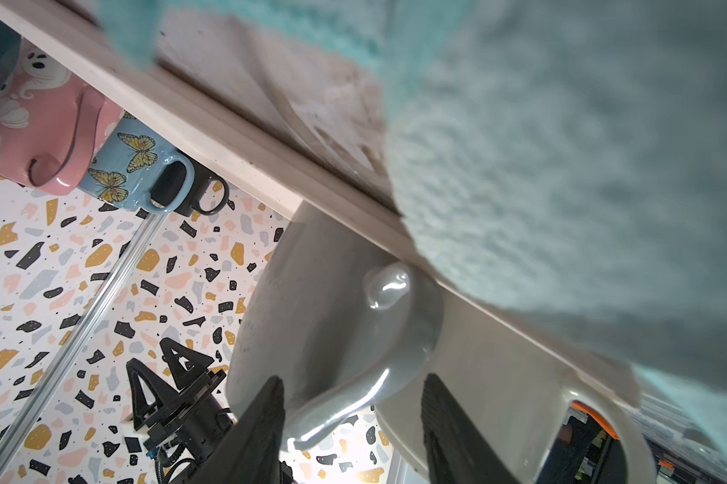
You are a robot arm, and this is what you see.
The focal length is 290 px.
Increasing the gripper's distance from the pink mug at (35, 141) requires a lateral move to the right.
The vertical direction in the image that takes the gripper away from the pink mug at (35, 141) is down.
